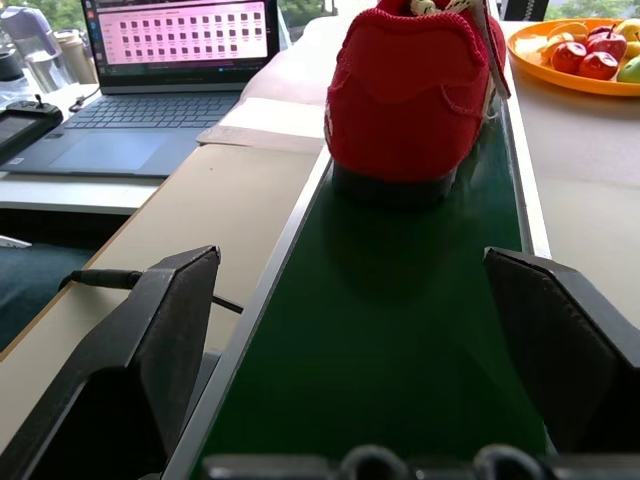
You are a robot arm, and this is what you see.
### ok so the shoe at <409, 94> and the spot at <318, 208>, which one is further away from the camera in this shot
The spot at <318, 208>.

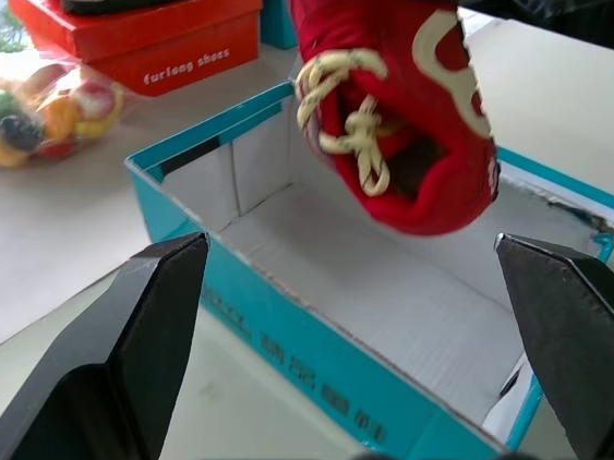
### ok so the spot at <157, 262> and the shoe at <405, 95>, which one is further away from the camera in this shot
The shoe at <405, 95>.

